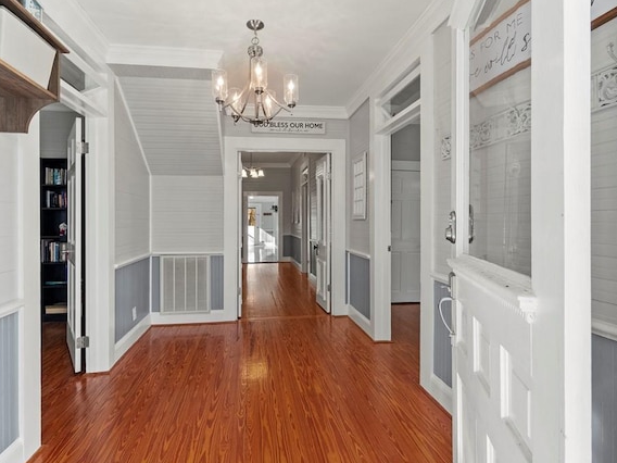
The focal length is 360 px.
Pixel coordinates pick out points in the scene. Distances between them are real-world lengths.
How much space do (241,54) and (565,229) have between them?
9.54 ft

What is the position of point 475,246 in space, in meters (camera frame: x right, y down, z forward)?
(0.52, 0.05, 1.16)

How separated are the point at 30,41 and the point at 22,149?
60 centimetres

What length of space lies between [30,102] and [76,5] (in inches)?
43.3

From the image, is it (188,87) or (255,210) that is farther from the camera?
(255,210)

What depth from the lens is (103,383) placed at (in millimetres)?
2611

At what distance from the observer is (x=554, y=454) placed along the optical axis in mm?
591

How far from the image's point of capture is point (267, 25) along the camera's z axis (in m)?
2.48

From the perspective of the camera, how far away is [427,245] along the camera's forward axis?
262cm

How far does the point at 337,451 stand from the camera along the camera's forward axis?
6.13ft

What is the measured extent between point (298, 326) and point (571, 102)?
148 inches

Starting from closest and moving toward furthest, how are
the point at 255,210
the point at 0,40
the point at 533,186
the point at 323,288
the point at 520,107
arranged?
the point at 533,186
the point at 520,107
the point at 0,40
the point at 323,288
the point at 255,210

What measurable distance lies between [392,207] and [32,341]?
14.5 ft

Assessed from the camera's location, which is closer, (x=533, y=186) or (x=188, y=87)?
(x=533, y=186)

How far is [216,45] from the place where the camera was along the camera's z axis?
9.07 feet

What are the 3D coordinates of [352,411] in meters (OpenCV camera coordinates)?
(0.27, 1.11, 2.26)

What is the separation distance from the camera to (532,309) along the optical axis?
657mm

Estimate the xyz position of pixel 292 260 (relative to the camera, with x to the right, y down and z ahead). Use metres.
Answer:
(-0.45, 0.80, 10.04)

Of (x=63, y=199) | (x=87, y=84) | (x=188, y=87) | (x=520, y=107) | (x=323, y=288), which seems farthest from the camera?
(x=323, y=288)

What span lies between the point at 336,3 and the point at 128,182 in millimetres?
2365

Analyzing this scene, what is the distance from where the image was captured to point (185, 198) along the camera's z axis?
163 inches

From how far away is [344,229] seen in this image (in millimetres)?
4518

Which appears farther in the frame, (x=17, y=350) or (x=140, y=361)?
(x=140, y=361)
